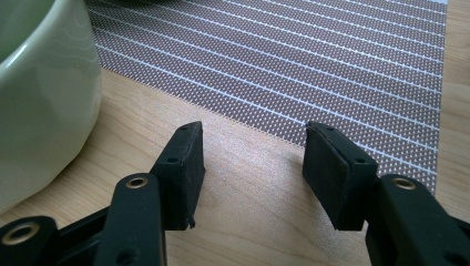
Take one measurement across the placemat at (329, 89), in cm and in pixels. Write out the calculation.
Physical size ≈ 17.0 cm
Edge pixels: (131, 78), (438, 96)
Size in the image = √((438 - 131)² + (96 - 78)²) = 308 px
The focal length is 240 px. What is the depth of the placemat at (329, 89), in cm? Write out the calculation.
Depth = focal length · physical size / size in the image = 240 · 17.0 / 308 = 13.2 cm
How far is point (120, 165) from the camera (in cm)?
11.1
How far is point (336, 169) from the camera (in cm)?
7.2
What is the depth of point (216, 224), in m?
0.098
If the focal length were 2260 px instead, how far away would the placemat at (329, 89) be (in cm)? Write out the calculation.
Depth = focal length · physical size / size in the image = 2260 · 17.0 / 308 = 124.7 cm
